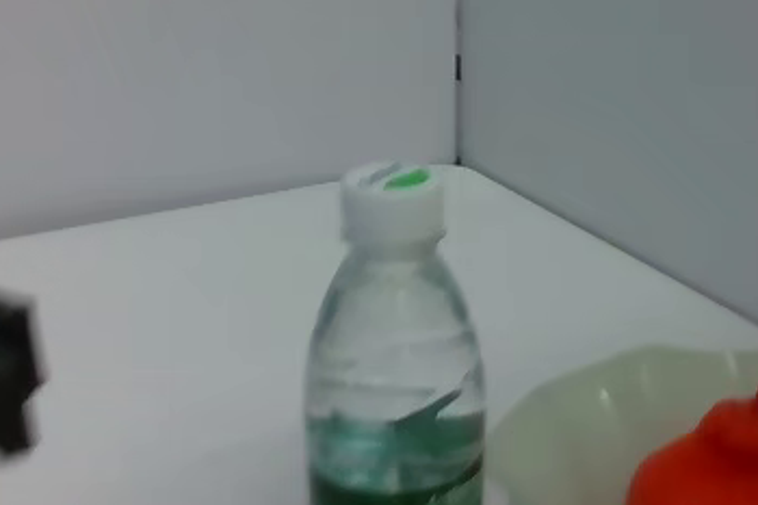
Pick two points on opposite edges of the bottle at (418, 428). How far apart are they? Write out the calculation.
Physical size ≈ 5.8 cm
Endpoints: (306, 428), (484, 428)
Apparent size = 484 - 306 = 178 px
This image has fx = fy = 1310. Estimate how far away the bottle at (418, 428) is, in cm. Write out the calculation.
Depth = focal length × physical size / apparent size = 1310 × 5.8 / 178 = 42.7 cm
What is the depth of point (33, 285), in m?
0.767
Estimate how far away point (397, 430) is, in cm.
41.7
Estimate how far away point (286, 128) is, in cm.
91.0
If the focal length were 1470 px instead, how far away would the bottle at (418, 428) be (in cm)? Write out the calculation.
Depth = focal length × physical size / apparent size = 1470 × 5.8 / 178 = 47.9 cm
